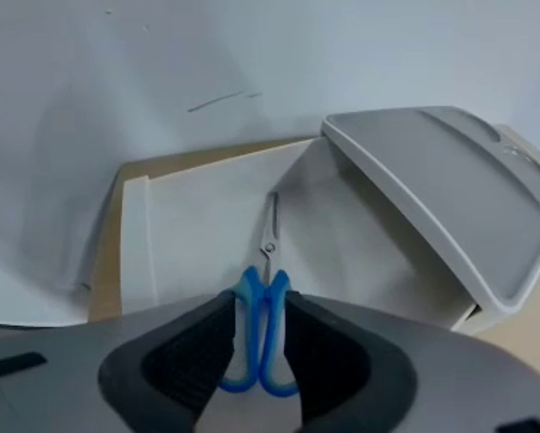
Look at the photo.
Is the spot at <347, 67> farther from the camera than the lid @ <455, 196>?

Yes.

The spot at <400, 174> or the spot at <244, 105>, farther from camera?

Looks like the spot at <244, 105>.

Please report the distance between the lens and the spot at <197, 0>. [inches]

Somewhere near 6.1 inches.

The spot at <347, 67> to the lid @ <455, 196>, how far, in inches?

~9.0 inches

